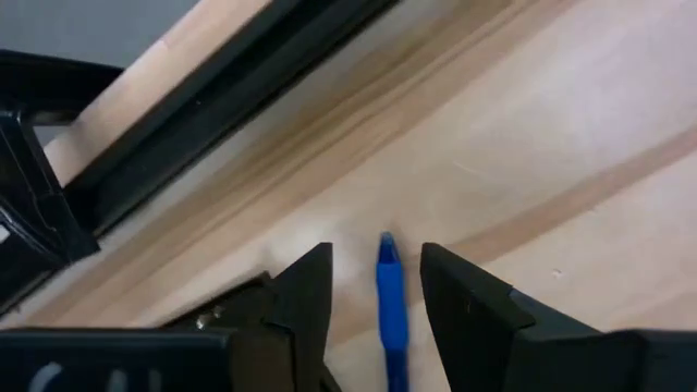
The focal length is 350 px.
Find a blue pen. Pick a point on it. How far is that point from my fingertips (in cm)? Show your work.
Where the fingertips would meet: pixel (383, 260), depth ≈ 11.0 cm
Blue pen: pixel (389, 310), depth ≈ 13.0 cm
Forward = object depth − fingertip depth = 13.0 − 11.0 = 2.0 cm
Right of the fingertips ≈ 0.4 cm
Down from the fingertips ≈ 2.2 cm
Distance = √(forward² + right² + down²) = √(2.0² + 0.4² + 2.2²) = 3.0 cm
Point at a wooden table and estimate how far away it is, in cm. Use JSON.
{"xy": [566, 121], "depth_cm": 11.5}
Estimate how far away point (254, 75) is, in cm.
11.5
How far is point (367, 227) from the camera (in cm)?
13.3
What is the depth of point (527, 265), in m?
0.127
